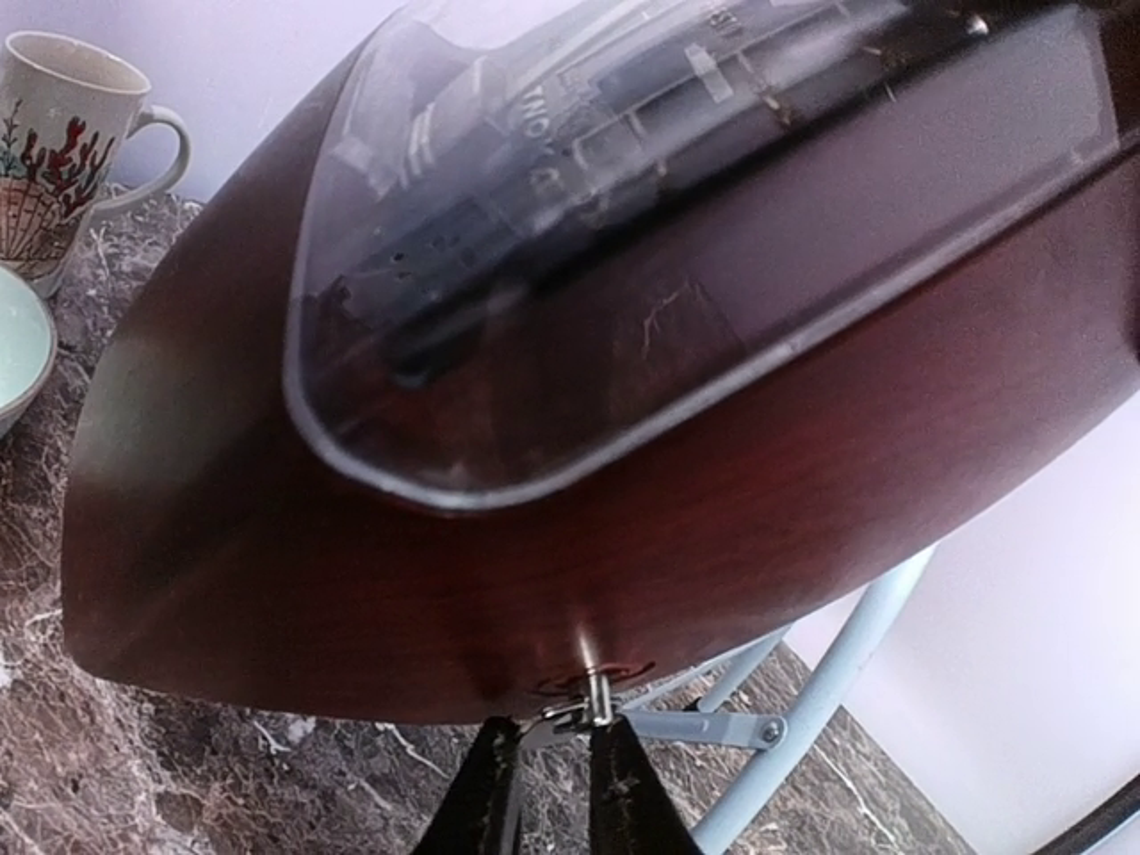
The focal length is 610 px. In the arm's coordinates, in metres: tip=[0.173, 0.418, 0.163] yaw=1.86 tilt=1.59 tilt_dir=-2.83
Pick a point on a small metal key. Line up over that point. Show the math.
Small metal key: at (588, 692)
Spot straight below the gripper: (555, 739)
Error right in the picture ≈ -0.005 m (measured in the arm's xy plane; from this camera angle, the point appears right of the landing spot)
Error up in the picture ≈ -0.003 m
Picture right, in the arm's axes = (cos(yaw), sin(yaw)) = (cos(1.86), sin(1.86)) = (-0.285, 0.958)
Picture up, in the arm's axes = (-sin(yaw), cos(yaw)) = (-0.958, -0.285)
Move = error right × picture right + error up × picture up = -0.005 × (-0.285, 0.958) + (-0.003) × (-0.958, -0.285) = (0.004, -0.004) m
Goal = tip + move = (0.173, 0.418) + (0.004, -0.004) = (0.177, 0.414) m
Distance to move = √(0.004² + (-0.004)²) = 0.006 m
Lined up to begin with (within 0.02 m)? 0.006 < 0.02, so yes
